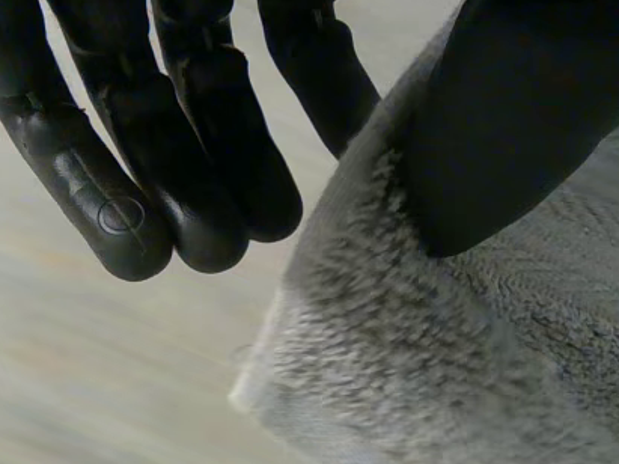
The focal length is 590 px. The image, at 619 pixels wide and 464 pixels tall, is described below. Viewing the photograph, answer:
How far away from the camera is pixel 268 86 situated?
0.531m

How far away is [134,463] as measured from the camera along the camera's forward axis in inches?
19.56

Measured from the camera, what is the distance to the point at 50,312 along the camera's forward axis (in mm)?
480

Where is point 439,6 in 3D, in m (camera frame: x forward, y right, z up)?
(0.557, 0.116, 0.202)

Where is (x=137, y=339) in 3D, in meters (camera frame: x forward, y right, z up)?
(0.501, -0.149, -0.094)

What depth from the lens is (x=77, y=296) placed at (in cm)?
48.8

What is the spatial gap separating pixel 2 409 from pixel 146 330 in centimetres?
13.5

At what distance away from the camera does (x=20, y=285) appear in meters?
0.474

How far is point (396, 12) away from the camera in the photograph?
556 millimetres

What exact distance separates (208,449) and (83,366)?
0.439 ft

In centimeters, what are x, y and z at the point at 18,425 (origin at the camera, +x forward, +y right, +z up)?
(47.1, -24.5, -16.3)

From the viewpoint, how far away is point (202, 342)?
0.515 m

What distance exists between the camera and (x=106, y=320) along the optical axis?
0.495m

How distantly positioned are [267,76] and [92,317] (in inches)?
10.15

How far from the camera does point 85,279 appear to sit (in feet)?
1.613
